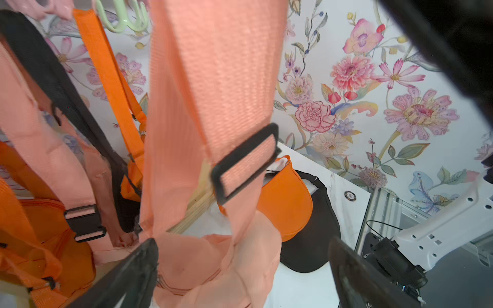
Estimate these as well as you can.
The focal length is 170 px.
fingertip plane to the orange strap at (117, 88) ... 22.5 cm
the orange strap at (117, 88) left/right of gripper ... left
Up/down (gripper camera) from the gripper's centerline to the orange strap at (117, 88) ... up
